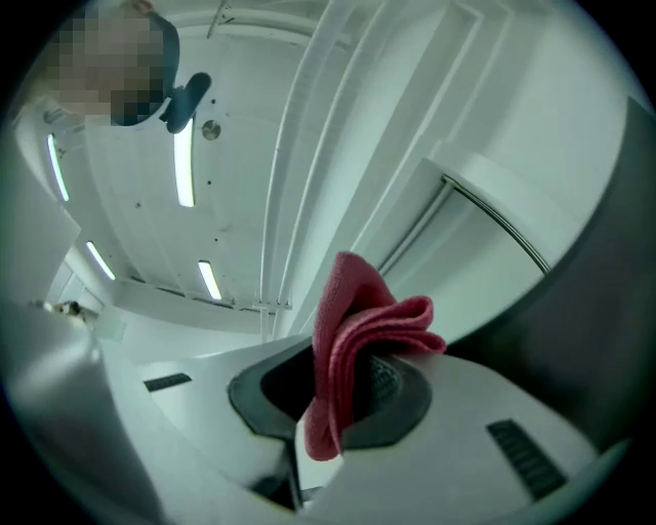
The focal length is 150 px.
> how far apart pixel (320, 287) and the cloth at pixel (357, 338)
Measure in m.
around 1.399 m
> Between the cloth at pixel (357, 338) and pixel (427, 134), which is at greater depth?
pixel (427, 134)
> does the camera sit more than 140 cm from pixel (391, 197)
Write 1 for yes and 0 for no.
0
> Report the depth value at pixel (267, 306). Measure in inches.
around 63.4 in
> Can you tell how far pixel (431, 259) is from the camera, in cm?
around 66.7 cm
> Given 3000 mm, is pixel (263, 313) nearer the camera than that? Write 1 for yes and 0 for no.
1
